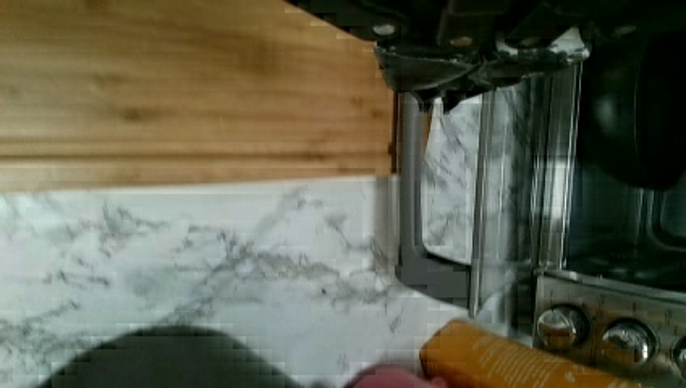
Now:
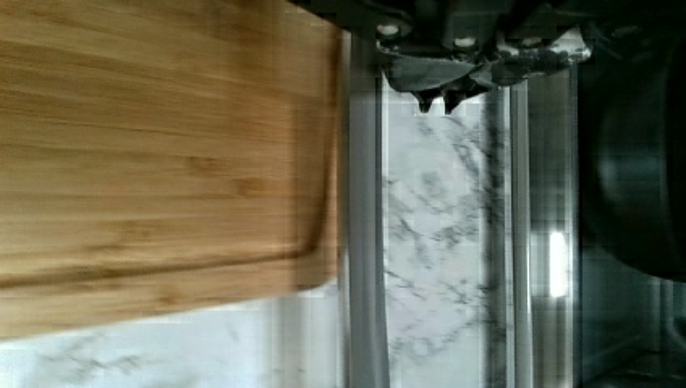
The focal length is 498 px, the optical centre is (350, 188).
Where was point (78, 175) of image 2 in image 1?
[308, 105]
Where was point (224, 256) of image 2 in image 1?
[366, 150]
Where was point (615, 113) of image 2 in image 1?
[609, 70]
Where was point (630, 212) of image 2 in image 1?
[612, 138]
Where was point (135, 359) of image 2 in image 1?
[320, 202]
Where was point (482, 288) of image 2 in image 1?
[511, 188]
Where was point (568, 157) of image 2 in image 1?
[574, 99]
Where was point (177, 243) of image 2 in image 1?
[346, 141]
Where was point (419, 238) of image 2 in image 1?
[467, 151]
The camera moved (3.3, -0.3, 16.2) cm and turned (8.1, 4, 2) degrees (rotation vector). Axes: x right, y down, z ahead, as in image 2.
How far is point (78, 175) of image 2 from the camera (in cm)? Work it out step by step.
Match in image 1: (308, 105)
Lens distortion: small
With the camera's turn undone = (308, 105) rotated by (-8.1, -4, -2) degrees = (272, 178)
Disparity in x = 272 − 78 = 194 px
Pixels from centre = 272 − 350 = -78 px
Depth = (focal length × move right − pixels from centre × move ahead) / disparity = (498 × 3.3 − (-78) × 16.2) / 194 = (1643.4 − (-1263.6)) / 194 = 2907 / 194 = 15.0 cm
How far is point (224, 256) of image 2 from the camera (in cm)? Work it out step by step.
Match in image 1: (366, 150)
Lens distortion: small
With the camera's turn undone = (366, 150) rotated by (-8.1, -4, -2) degrees = (331, 221)
Disparity in x = 331 − 224 = 107 px
Pixels from centre = 331 − 350 = -19 px
Depth = (focal length × move right − pixels from centre × move ahead) / disparity = (498 × 3.3 − (-19) × 16.2) / 107 = (1643.4 − (-307.8)) / 107 = 1951.2 / 107 = 18.2 cm
